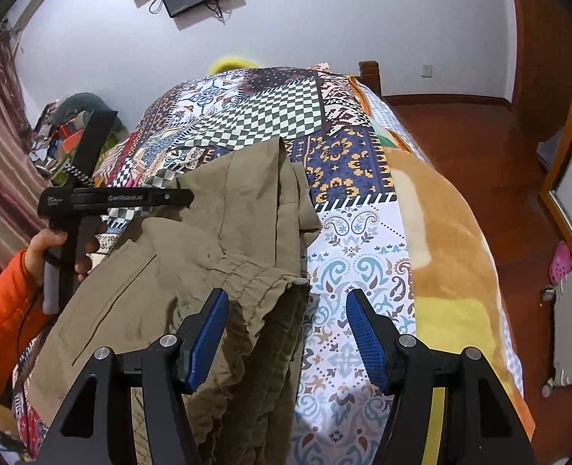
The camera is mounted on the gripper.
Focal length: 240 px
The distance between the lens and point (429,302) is 149 mm.
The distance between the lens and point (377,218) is 192 mm.
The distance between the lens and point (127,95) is 1157 mm.
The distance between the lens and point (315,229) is 208 mm.
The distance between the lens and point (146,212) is 269 mm.
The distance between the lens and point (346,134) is 264 mm.
